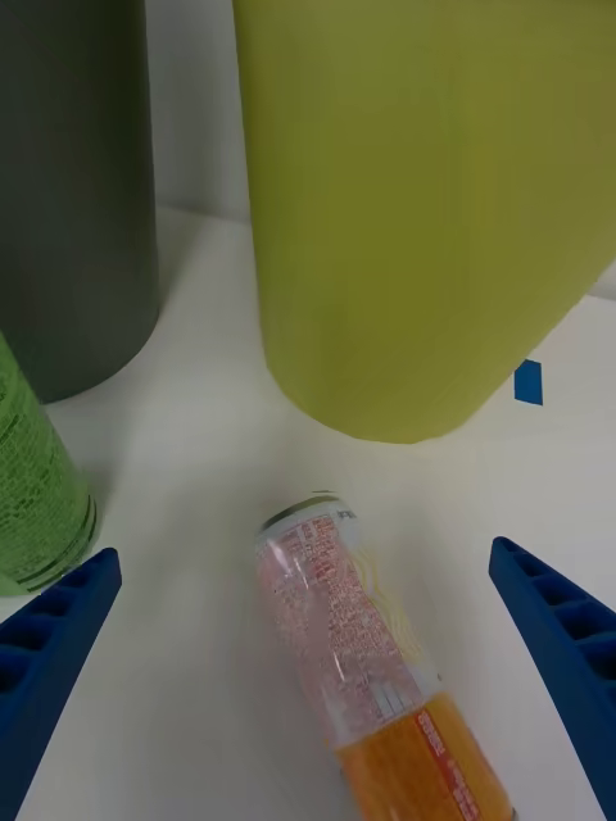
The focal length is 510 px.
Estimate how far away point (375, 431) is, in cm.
28.7
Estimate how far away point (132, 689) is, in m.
0.21
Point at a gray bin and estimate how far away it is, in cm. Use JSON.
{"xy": [71, 194], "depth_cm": 19.9}
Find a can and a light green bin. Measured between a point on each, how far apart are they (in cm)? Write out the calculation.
Can: pixel (366, 642), depth ≈ 18.4 cm
Light green bin: pixel (425, 207), depth ≈ 16.0 cm
Gap in the image plane ≈ 15.1 cm
Depth gap = 18.4 - 16.0 = 2.4 cm
Total distance = √(gap in the image plane² + depth gap²) = √(15.1² + 2.4²) = 15.3 cm
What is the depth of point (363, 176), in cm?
15.9
